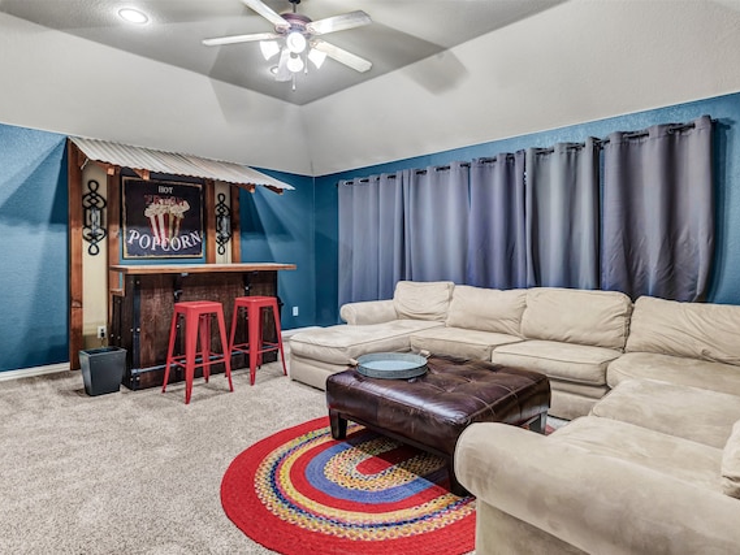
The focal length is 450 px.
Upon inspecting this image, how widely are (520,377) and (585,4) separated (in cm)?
255

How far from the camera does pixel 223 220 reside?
17.6 feet

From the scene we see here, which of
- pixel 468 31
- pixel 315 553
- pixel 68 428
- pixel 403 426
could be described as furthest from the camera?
pixel 468 31

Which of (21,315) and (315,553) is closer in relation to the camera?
(315,553)

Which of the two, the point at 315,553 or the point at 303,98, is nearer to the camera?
the point at 315,553

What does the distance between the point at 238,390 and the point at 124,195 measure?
2.43m

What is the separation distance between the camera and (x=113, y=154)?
408 centimetres

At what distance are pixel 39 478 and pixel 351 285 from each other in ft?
13.1

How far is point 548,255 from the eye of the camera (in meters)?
4.11

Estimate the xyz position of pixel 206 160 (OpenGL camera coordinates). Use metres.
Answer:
(-1.86, 1.33, -5.10)

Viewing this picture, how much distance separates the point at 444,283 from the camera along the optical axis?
15.2ft

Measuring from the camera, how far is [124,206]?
456 cm

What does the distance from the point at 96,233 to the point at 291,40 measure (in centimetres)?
286

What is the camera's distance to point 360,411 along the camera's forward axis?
242 centimetres

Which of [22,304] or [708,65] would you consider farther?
[22,304]

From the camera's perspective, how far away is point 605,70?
3450 millimetres

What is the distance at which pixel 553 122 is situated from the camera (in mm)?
4019

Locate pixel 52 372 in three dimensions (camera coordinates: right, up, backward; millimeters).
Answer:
(-2951, -882, -4144)

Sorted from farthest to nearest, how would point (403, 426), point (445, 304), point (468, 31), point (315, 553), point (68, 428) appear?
1. point (445, 304)
2. point (468, 31)
3. point (68, 428)
4. point (403, 426)
5. point (315, 553)

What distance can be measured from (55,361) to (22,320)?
0.48 m

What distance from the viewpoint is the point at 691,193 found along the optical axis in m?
3.31

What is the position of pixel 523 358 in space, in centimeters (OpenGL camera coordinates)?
(107, -56, -319)

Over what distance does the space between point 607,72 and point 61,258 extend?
16.3ft
